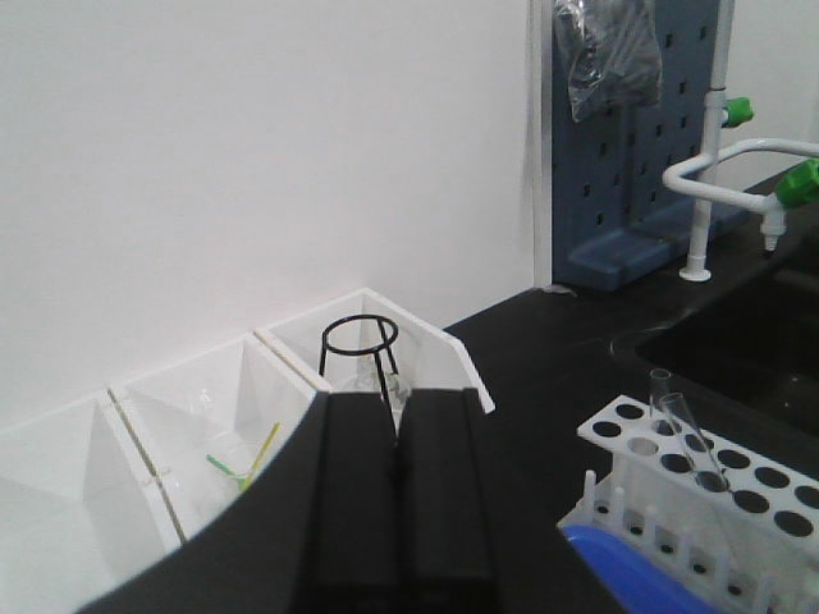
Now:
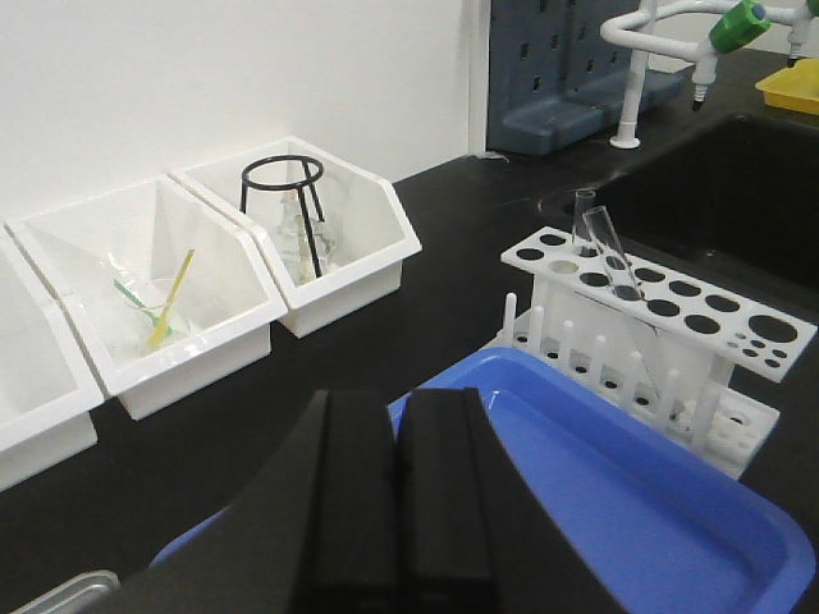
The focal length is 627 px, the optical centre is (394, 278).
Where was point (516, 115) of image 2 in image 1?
[581, 250]
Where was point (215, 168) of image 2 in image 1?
[296, 323]
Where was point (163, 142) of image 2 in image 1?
[250, 304]
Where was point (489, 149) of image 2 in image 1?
[555, 282]
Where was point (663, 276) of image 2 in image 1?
[748, 461]
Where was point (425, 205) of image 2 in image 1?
[495, 346]
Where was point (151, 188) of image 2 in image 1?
[238, 348]
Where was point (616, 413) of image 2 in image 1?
[705, 611]
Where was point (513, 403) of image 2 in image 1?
hidden
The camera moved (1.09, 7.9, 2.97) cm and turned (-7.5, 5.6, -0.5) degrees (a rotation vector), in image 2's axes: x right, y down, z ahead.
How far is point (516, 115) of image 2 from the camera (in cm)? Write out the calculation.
In image 1: (581, 250)
Lens distortion: small
With the camera's turn undone = (581, 250) rotated by (7.5, -5.6, 0.5) degrees = (519, 170)
Parallax in y = 170 - 115 = 55 px
Pixels from centre = 170 - 278 = -108 px
Depth = (focal length · move down - pixels from centre · move ahead) / parallax = (627 · 7.9 - (-108) · 2.97) / 55 = (4953.3 - (-320.76)) / 55 = 5274.06 / 55 = 95.9 cm
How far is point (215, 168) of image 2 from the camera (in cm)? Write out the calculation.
In image 1: (296, 323)
Lens distortion: small
With the camera's turn undone = (296, 323) rotated by (7.5, -5.6, 0.5) degrees = (232, 240)
Parallax in y = 240 - 168 = 72 px
Pixels from centre = 240 - 278 = -38 px
Depth = (focal length · move down - pixels from centre · move ahead) / parallax = (627 · 7.9 - (-38) · 2.97) / 72 = (4953.3 - (-112.86)) / 72 = 5066.16 / 72 = 70.4 cm
